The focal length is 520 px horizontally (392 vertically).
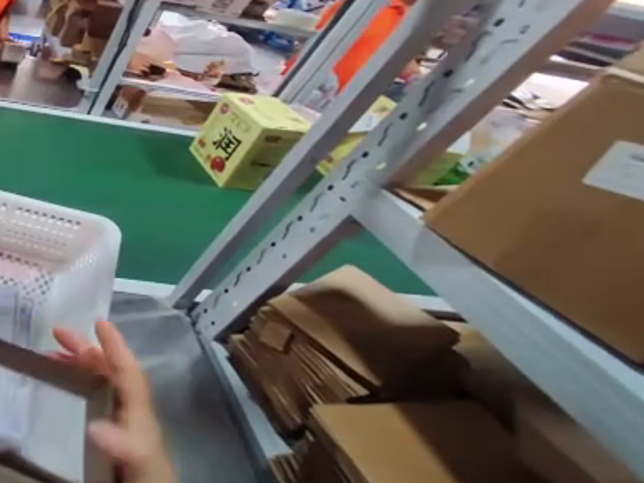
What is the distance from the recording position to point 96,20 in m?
2.01

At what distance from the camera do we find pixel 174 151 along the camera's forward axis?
158.4 cm

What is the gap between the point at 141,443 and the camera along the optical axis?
1.033 feet

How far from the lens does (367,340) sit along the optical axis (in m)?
0.95

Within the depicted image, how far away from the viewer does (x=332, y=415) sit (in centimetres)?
79.5

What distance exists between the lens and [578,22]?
2.225 ft
